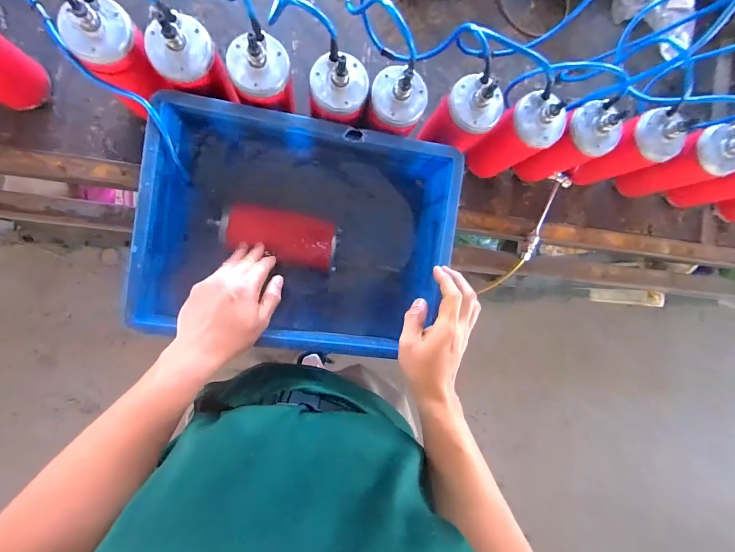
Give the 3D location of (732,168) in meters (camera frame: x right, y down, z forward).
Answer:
(0.537, -0.158, 0.524)

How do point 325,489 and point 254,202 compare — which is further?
point 254,202

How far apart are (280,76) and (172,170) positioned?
0.610ft

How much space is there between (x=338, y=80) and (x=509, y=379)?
2.063m

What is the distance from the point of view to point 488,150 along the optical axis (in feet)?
1.934

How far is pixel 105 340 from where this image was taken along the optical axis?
4.241ft

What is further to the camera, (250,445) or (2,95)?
(2,95)

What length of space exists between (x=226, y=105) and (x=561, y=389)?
201.7 centimetres

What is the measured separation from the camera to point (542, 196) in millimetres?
657

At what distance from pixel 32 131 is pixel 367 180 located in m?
0.518

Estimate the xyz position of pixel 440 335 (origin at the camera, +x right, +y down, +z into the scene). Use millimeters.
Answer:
(86, 69, 415)

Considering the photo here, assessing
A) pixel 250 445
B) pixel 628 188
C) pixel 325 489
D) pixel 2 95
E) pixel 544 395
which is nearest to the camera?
pixel 325 489

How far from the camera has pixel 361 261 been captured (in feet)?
1.879

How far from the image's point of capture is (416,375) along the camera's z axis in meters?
0.422

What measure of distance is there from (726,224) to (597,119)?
0.505 meters

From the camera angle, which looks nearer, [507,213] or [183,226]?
[183,226]

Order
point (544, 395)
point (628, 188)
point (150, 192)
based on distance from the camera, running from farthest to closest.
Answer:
point (544, 395), point (628, 188), point (150, 192)

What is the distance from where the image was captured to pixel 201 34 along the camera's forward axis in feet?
1.364

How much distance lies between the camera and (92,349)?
1267 millimetres

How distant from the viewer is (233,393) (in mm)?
494

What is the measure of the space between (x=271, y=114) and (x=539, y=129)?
35.7 cm

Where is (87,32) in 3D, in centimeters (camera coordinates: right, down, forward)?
(-31.0, -27.0, 39.4)

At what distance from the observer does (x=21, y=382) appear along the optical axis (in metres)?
1.222
